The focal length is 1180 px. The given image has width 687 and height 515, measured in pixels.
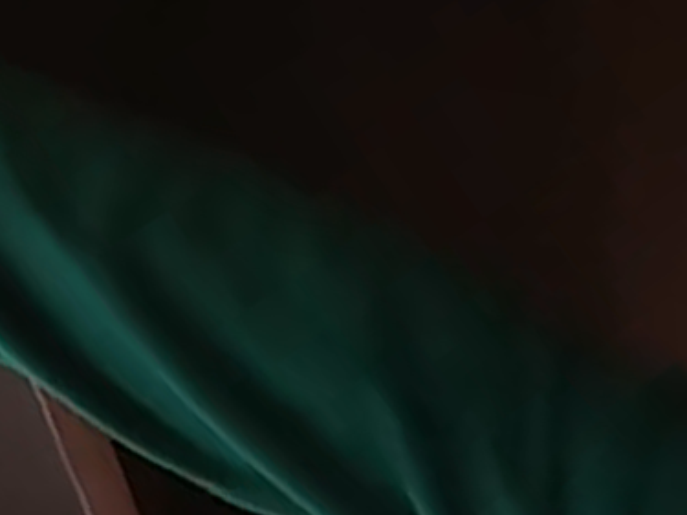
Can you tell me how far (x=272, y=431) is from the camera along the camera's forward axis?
11.98 inches

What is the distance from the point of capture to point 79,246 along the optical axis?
295 mm

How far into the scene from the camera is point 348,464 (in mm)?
304

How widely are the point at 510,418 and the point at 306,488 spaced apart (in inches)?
2.18

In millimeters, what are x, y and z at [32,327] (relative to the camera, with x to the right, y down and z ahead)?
(-75, 17, 308)

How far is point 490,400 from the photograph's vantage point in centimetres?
29.6

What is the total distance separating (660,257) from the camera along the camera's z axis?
0.75 meters

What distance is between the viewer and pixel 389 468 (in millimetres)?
300

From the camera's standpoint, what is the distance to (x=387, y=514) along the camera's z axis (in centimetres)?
30.4

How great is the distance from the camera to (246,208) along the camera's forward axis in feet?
1.01

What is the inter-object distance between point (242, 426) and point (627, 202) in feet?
1.63

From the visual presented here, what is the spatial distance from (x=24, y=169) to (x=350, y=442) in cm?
10.1

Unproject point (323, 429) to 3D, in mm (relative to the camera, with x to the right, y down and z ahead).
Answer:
(-5, 44, 304)

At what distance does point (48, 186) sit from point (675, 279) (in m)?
0.54

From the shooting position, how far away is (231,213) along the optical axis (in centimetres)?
30.6

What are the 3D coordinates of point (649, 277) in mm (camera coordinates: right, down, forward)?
(202, 13, 762)

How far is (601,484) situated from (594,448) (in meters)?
0.01
